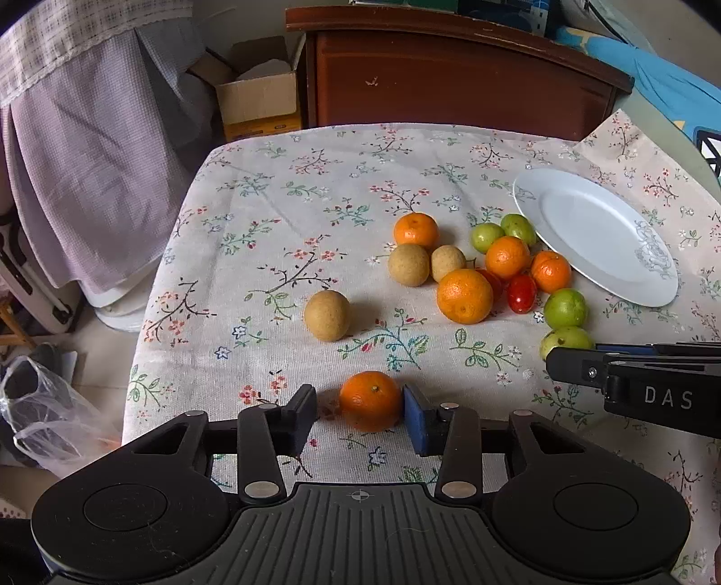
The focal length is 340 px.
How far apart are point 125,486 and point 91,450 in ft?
1.565

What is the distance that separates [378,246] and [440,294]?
0.240 ft

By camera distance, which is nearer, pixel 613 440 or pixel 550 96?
pixel 613 440

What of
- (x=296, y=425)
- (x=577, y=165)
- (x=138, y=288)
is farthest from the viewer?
(x=138, y=288)

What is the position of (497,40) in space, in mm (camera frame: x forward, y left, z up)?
(269, -156, 312)

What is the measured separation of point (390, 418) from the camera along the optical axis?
147mm

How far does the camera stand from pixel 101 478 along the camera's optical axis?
5.1cm

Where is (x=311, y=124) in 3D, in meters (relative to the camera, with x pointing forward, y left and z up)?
(0.369, 0.062, 0.232)

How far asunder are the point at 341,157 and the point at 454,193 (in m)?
0.128

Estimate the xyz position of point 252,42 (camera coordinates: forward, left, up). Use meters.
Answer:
(0.539, 0.241, 0.593)

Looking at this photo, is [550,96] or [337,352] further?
[550,96]

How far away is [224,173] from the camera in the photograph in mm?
311

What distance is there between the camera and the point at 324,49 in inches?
11.32

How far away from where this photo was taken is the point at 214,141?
18.54 inches

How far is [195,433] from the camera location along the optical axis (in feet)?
0.264

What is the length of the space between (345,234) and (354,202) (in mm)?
45

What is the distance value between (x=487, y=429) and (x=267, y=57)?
0.808 meters

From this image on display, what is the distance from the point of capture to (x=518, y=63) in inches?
11.89

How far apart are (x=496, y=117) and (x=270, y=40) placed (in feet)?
1.765

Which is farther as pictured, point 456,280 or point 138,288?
point 138,288

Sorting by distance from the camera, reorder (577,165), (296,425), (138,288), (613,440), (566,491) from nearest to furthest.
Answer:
(566,491) → (296,425) → (613,440) → (577,165) → (138,288)

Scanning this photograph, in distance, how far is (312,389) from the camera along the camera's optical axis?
0.467ft

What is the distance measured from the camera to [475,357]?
0.618ft
